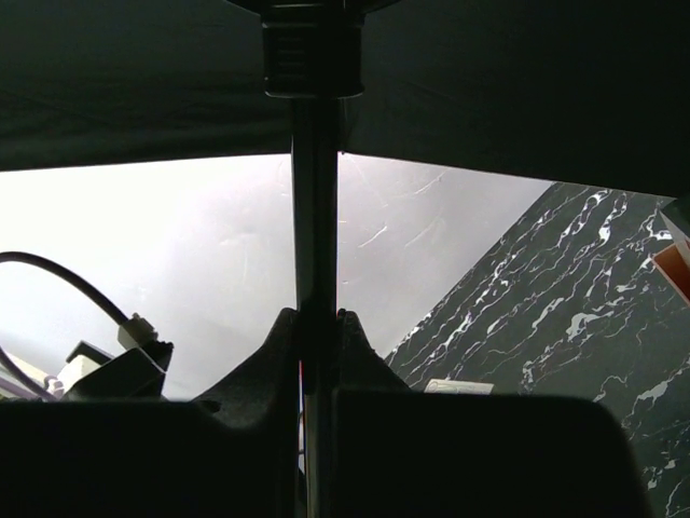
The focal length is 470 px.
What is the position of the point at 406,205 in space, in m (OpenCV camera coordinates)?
(0.105, -0.090, 0.792)

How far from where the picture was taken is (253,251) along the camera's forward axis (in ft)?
2.555

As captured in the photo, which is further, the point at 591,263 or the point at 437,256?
the point at 437,256

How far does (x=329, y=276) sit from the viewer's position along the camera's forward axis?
11.9 centimetres

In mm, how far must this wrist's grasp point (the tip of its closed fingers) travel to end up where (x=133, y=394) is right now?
147

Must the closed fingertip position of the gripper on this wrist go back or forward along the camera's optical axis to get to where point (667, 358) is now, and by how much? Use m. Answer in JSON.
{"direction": "forward", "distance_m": 0.286}

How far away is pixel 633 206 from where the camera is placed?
59.2cm

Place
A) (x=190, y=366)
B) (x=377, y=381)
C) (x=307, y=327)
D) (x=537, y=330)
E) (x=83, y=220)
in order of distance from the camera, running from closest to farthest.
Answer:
1. (x=377, y=381)
2. (x=307, y=327)
3. (x=537, y=330)
4. (x=83, y=220)
5. (x=190, y=366)

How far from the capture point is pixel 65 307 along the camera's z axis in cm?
75.2

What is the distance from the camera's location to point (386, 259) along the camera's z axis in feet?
2.686

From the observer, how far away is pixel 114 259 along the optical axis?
74.9 cm

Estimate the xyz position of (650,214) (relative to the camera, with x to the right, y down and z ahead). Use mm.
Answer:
(372, -54, 563)

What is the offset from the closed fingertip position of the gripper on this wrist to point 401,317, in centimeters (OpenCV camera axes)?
(11.1, 8.8, 70.3)

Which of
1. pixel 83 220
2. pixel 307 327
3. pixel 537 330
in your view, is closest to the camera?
pixel 307 327

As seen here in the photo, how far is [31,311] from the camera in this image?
2.450 feet

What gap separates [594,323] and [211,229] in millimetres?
562

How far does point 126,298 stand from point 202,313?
12.4cm

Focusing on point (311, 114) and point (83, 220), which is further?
point (83, 220)

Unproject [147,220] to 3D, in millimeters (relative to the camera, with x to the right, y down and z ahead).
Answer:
(-312, -60, 737)

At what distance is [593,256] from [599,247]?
14mm

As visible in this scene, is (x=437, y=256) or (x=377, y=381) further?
(x=437, y=256)

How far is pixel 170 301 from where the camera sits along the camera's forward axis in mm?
785

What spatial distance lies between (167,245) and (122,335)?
1.678 feet

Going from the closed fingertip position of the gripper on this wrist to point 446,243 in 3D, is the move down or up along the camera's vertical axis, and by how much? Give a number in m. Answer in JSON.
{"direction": "up", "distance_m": 0.046}

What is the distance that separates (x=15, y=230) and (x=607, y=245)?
84.7 cm

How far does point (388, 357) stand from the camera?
82.1 centimetres

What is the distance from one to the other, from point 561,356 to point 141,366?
0.457m
